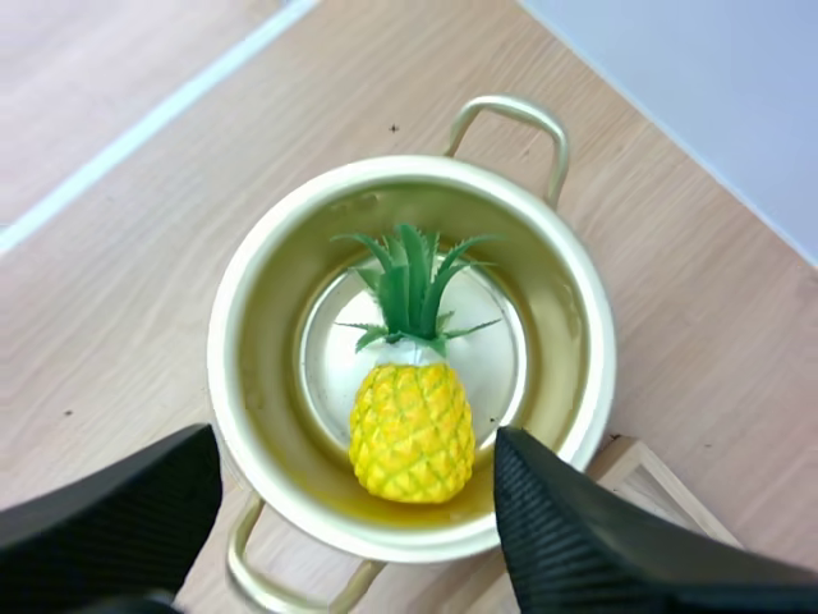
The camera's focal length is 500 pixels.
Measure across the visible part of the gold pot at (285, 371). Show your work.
Real size ≈ 16.2 cm
Edge pixels: (214, 404), (608, 303)
Size in pixels = √((608 - 214)² + (404 - 303)²) = 407 px
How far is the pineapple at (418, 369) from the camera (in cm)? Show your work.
Real size ≈ 11.6 cm
Edge pixels: (415, 502), (423, 234)
Size in pixels = √((423 - 415)² + (502 - 234)²) = 268 px
Depth = focal length × real size / size in pixels = 500 × 11.6 / 268 = 21.6 cm
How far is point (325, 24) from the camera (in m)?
0.311
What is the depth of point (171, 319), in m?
0.278
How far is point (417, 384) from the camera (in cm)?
21.5
